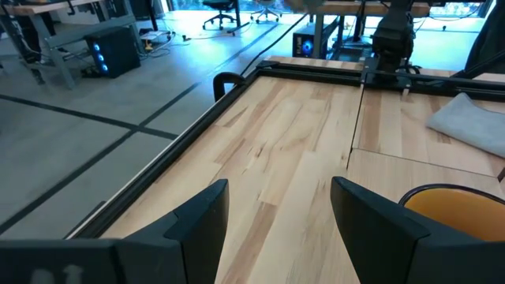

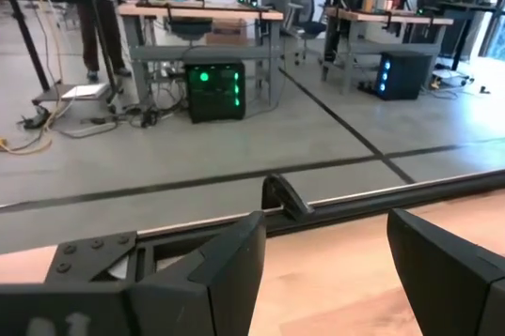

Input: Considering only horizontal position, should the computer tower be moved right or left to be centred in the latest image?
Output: Left.
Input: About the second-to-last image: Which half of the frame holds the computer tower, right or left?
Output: Left.
